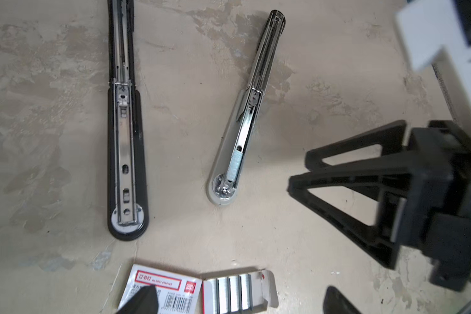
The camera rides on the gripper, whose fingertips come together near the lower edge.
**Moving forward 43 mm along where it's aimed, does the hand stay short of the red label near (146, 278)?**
Yep

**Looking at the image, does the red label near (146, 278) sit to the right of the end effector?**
Nope

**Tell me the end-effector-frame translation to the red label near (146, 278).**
85 mm to the left, 84 mm down, 79 mm forward

